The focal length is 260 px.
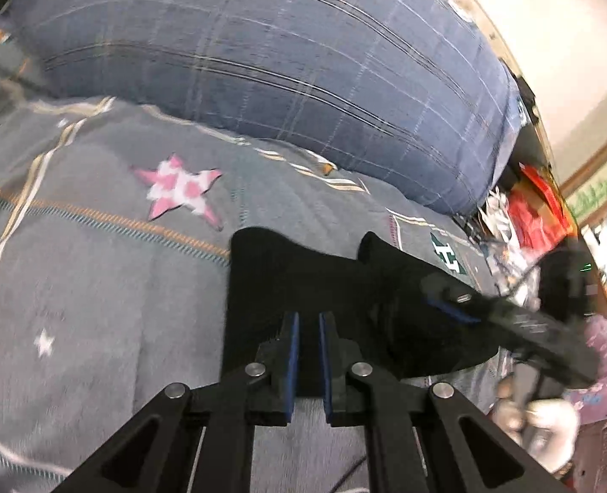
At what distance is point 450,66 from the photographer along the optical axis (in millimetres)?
374

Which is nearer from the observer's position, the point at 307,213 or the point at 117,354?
the point at 117,354

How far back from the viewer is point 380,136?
17.41 inches

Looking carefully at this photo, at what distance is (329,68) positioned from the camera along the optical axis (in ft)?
1.102

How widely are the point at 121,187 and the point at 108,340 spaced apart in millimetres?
141

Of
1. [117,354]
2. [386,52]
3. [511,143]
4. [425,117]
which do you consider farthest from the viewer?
[511,143]

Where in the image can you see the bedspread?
(78,283)

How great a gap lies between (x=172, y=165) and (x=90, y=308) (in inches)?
6.78

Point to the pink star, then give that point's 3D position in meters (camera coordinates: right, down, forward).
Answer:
(180,189), at (-0.121, -0.056, 0.234)

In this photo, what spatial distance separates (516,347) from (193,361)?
0.718 feet

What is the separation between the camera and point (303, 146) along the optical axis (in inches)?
16.79

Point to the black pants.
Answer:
(303, 274)

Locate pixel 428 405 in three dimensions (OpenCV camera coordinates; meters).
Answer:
(0.036, 0.046, 0.060)

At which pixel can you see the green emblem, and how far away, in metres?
(448, 257), 0.443 metres

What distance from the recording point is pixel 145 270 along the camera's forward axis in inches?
6.88

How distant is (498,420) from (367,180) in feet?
1.436

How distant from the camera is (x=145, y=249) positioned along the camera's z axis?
184 millimetres

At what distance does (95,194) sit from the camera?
0.179 metres

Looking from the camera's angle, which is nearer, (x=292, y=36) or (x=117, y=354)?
(x=117, y=354)

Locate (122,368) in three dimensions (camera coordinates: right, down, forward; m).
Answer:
(-0.121, 0.080, 0.129)

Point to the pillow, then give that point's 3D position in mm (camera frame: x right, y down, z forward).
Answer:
(269, 70), at (-50, -254, 315)

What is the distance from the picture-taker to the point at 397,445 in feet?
0.146
